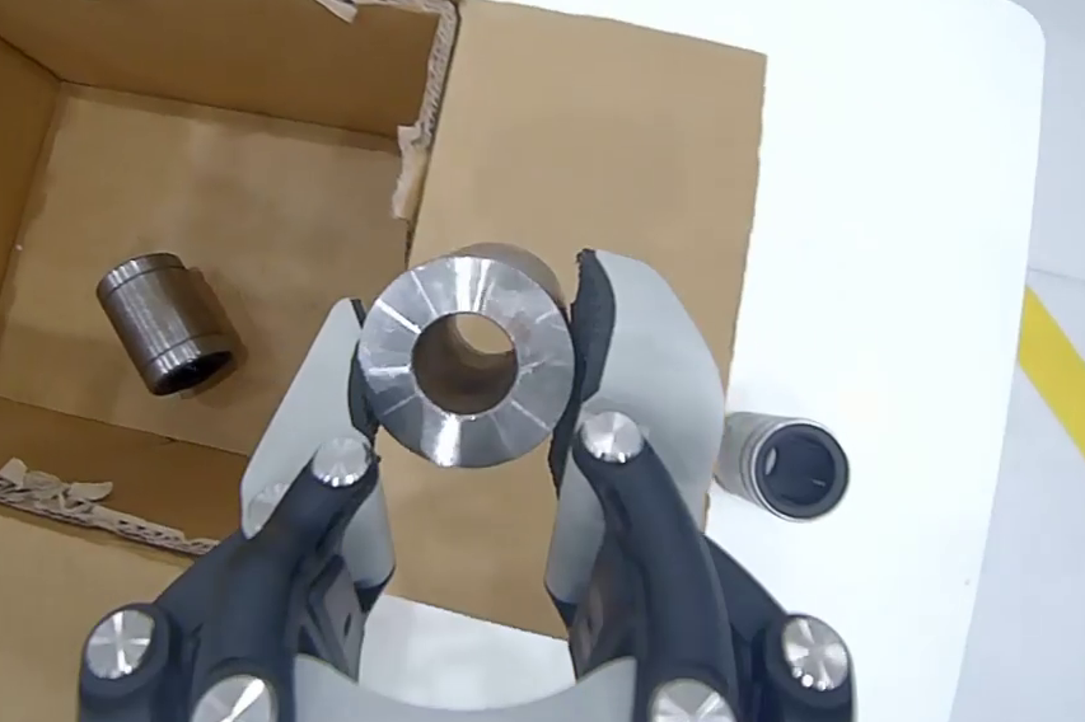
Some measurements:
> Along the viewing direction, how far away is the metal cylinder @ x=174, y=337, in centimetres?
34 cm.
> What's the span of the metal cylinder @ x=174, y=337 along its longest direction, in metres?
0.08 m.
